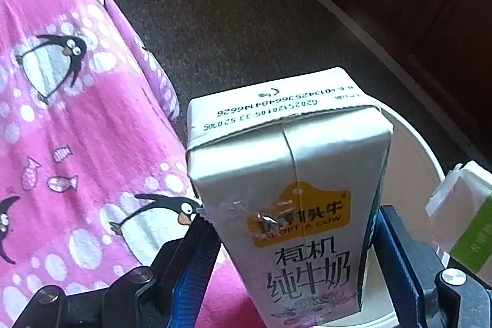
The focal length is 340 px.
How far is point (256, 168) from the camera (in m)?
0.073
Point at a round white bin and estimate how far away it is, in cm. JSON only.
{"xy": [414, 171], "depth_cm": 38.8}
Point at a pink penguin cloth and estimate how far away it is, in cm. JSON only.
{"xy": [23, 139], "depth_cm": 16.6}
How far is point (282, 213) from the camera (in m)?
0.084
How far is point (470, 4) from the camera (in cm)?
76.0
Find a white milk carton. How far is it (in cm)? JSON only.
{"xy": [285, 159], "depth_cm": 7.4}
